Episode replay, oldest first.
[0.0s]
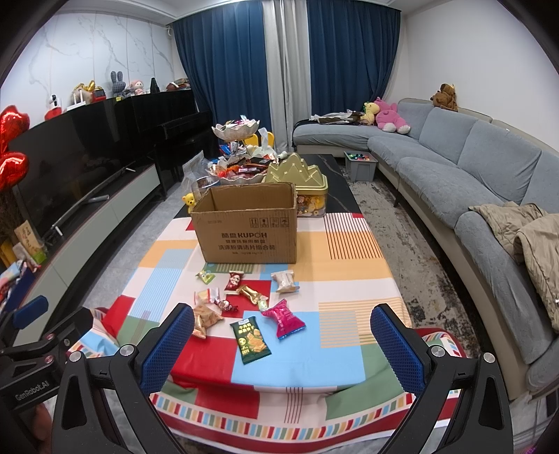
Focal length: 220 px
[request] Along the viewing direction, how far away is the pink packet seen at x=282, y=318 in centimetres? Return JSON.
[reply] {"result_cm": 36.8}
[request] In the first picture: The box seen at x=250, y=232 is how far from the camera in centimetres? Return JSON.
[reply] {"result_cm": 46.0}
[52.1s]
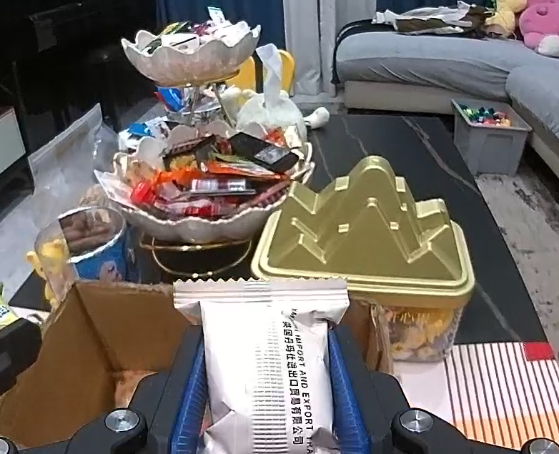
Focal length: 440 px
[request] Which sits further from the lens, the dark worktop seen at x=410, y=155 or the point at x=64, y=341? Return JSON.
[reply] {"result": "dark worktop seen at x=410, y=155"}
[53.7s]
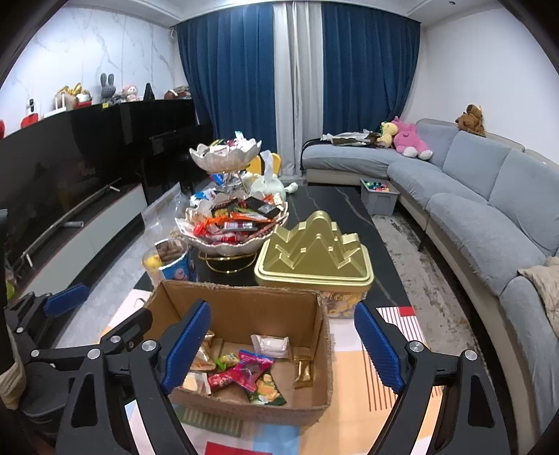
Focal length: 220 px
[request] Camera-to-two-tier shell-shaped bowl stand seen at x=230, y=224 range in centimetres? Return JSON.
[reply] {"result_cm": 47.1}
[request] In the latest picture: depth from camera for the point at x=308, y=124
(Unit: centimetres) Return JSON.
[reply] {"result_cm": 225.4}
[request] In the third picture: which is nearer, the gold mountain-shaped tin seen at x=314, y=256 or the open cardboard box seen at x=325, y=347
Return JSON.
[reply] {"result": "open cardboard box"}
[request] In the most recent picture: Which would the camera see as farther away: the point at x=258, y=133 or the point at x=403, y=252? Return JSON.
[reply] {"result": "point at x=258, y=133"}
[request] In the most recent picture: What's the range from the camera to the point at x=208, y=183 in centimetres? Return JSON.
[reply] {"result_cm": 237.7}
